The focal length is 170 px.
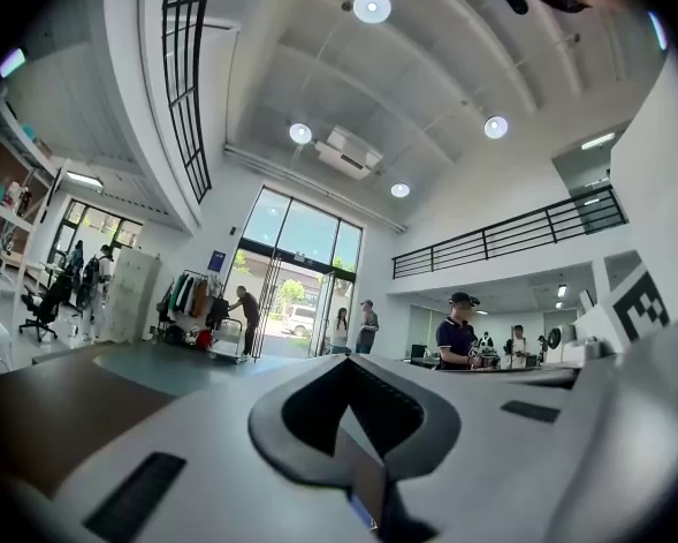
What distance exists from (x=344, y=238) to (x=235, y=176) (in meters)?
3.60

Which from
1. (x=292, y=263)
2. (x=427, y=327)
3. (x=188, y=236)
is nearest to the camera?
(x=188, y=236)

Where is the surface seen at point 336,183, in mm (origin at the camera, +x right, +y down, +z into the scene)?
(-85, -2718, 5030)

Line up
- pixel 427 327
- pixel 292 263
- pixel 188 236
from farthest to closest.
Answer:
pixel 427 327 > pixel 292 263 > pixel 188 236

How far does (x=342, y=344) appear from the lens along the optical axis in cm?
349.1

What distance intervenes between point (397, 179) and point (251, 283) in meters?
5.24

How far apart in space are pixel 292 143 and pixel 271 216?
221.4 cm

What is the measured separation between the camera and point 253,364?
2977mm

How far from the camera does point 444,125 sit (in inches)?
125.92

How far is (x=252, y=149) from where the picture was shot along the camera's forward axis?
12.862 ft

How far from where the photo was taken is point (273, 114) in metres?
3.39

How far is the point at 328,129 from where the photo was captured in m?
3.80

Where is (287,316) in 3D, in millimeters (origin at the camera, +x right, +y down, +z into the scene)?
(-1344, 1164, 4333)

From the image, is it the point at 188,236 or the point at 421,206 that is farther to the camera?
the point at 421,206

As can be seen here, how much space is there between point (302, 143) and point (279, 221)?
2.08 meters

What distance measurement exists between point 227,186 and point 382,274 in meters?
5.12

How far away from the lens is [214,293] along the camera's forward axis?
118.03 inches

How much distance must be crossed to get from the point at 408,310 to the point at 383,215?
11.535 feet

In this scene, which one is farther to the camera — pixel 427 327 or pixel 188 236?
pixel 427 327

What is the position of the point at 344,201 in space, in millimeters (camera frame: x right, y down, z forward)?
(165, -2124, 5001)

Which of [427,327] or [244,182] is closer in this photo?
[244,182]

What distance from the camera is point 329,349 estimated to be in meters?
3.92

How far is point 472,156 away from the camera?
11.832 ft
